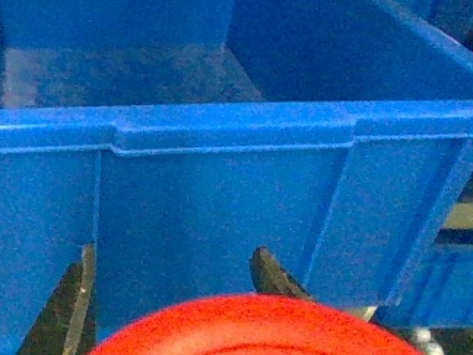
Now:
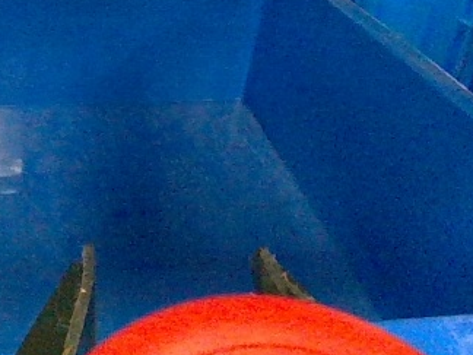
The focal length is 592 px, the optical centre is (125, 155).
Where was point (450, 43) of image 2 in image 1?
[413, 0]
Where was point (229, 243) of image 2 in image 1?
hidden
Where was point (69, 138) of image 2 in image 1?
[75, 71]
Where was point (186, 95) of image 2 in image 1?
[176, 40]
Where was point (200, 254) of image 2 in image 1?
hidden
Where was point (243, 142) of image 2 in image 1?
[224, 75]
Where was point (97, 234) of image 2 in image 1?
hidden
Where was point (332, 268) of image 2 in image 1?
hidden
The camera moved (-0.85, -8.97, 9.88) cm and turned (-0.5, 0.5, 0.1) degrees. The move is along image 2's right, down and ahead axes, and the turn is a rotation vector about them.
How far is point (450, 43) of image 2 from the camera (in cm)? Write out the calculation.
In image 1: (413, 0)
Lens distortion: small
Without the rotation = (413, 0) rotated by (0.5, -0.5, -0.1) degrees = (407, -5)
Disparity in y = -5 − 43 = -48 px
Pixels from centre = -5 − 155 = -160 px
Depth = (focal length × move down − pixels from centre × move ahead) ÷ disparity = (592 × (-8.97) − (-160) × 9.88) ÷ (-48) = (-5310.24 − (-1580.8)) ÷ (-48) = -3729.44 ÷ (-48) = 77.7 cm
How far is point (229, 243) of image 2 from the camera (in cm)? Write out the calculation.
In image 1: hidden, so can't triangulate
Estimated depth ≈ 50.1 cm
